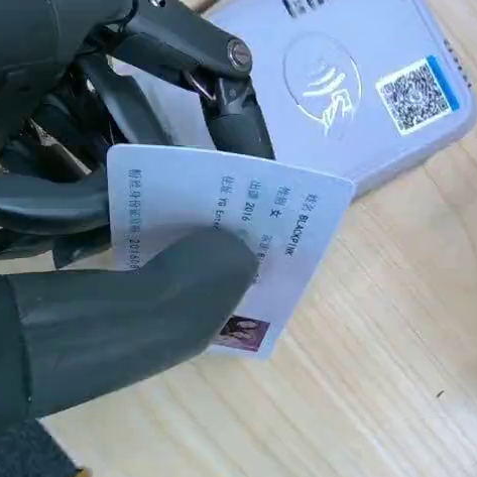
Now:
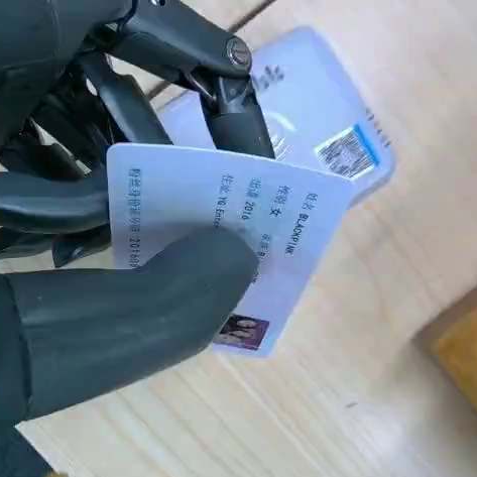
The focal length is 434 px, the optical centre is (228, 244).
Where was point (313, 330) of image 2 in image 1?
[393, 299]
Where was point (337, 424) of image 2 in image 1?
[424, 417]
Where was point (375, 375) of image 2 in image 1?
[471, 357]
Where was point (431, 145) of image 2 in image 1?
out of view
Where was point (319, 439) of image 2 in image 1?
[402, 436]
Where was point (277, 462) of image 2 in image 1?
[351, 464]
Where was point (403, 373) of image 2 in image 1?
out of view
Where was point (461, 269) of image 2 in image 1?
out of view
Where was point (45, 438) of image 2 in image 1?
[67, 428]
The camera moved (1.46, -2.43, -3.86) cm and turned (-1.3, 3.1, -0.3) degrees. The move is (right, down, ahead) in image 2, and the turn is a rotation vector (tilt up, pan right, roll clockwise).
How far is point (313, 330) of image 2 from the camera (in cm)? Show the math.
Same point in image 1: (393, 299)
Lens distortion: small
Without the rotation = (393, 299) rotated by (1.3, -3.1, 0.3) degrees = (366, 289)
Shift in x = 366 - 313 = 53 px
Pixels from centre = 366 - 228 = 138 px
Depth = (focal length * move right - pixels from centre * move ahead) / shift = (434 * 1.46 - 138 * (-3.86)) / 53 = (633.64 - (-532.68)) / 53 = 1166.32 / 53 = 22.0 cm
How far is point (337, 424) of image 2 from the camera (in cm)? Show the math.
Same point in image 1: (424, 417)
Lens distortion: small
Without the rotation = (424, 417) rotated by (1.3, -3.1, 0.3) degrees = (394, 403)
Shift in x = 394 - 337 = 57 px
Pixels from centre = 394 - 228 = 166 px
Depth = (focal length * move right - pixels from centre * move ahead) / shift = (434 * 1.46 - 166 * (-3.86)) / 57 = (633.64 - (-640.76)) / 57 = 1274.4 / 57 = 22.4 cm
